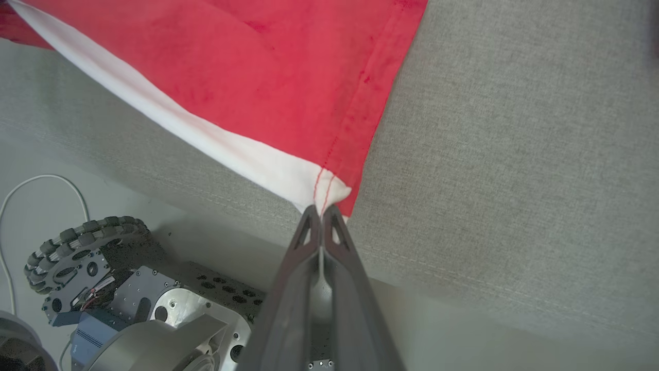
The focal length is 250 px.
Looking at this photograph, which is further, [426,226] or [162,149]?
[162,149]

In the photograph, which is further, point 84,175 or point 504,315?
point 84,175

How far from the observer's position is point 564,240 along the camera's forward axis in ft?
0.49

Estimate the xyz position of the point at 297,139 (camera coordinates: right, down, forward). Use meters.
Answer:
(-0.020, -0.042, 0.164)

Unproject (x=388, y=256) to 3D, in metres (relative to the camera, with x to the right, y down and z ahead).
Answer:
(0.040, 0.034, 0.168)

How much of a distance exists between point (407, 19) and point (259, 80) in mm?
104

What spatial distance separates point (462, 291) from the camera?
0.526 ft

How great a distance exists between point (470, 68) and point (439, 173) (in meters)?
0.07

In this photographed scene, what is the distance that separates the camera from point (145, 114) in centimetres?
17.4

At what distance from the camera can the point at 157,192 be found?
0.641 ft

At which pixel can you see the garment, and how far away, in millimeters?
[267, 67], 169 millimeters

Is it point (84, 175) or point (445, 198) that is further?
point (84, 175)

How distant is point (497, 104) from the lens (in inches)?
6.10

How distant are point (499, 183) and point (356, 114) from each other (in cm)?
10.0

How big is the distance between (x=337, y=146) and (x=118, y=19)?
0.19m

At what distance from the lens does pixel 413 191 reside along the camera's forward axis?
0.537 ft

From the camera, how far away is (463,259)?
6.30 inches

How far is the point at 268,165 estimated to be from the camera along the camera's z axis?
0.16m
